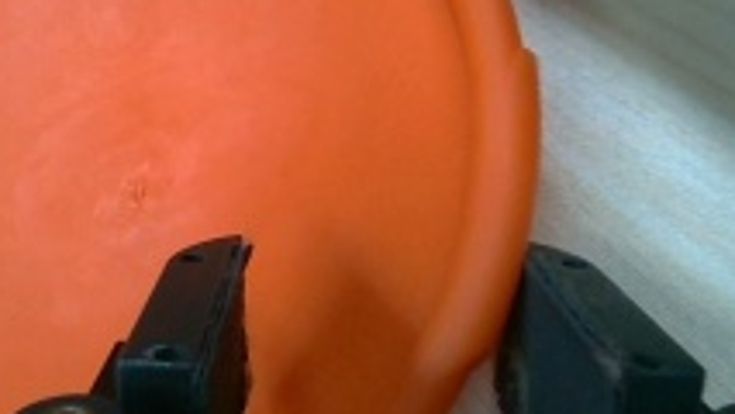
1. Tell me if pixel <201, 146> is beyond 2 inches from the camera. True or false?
true
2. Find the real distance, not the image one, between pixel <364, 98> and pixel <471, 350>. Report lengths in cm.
around 3.8 centimeters
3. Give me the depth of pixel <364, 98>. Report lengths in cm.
around 10.2 centimeters
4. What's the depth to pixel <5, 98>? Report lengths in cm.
around 14.6 centimeters
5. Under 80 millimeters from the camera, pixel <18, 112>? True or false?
false
